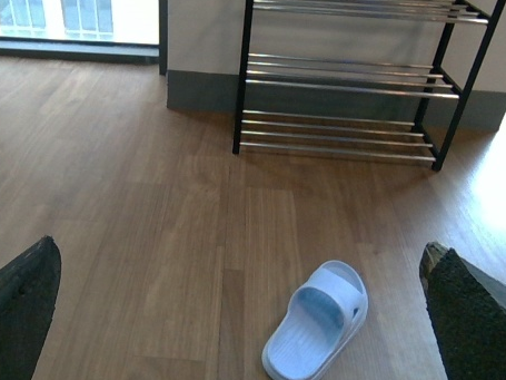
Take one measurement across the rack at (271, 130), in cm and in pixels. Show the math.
Real size ≈ 48.7 cm
Edge pixels: (245, 7), (494, 28)
Apparent size = √((494 - 245)² + (28 - 7)²) = 250 px
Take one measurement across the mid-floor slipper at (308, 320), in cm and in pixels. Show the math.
Real size ≈ 9.1 cm
Edge pixels: (289, 305), (342, 347)
Apparent size = √((342 - 289)² + (347 - 305)²) = 68 px
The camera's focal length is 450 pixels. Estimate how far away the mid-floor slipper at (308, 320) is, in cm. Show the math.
Distance from the camera = focal length × real size / apparent size = 450 × 9.1 / 68 = 60.2 cm
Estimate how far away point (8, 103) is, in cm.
132.9
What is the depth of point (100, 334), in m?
0.674
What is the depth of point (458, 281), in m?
0.085
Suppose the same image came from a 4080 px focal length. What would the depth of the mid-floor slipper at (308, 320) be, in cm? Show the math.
Distance from the camera = focal length × real size / apparent size = 4080 × 9.1 / 68 = 546.0 cm
